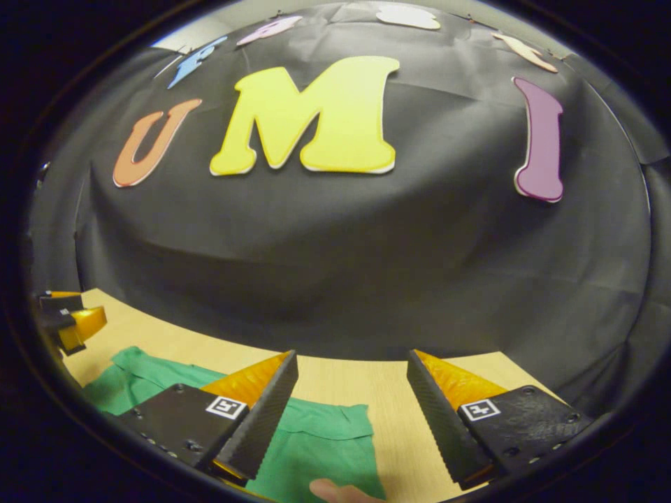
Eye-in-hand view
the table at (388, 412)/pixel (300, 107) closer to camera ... table at (388, 412)
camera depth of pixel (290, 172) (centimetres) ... 32.3
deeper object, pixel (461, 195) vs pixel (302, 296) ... pixel (302, 296)
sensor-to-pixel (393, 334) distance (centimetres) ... 34.6
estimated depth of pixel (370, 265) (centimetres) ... 32.8
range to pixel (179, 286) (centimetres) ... 37.3
